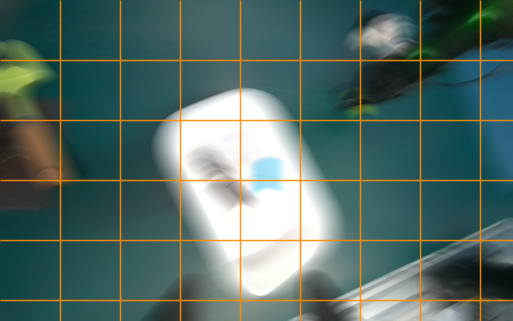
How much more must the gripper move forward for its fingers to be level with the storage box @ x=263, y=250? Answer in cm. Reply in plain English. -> I'd say 13.4 centimetres.
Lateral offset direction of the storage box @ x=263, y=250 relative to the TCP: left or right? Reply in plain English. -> It's right for the storage box @ x=263, y=250.
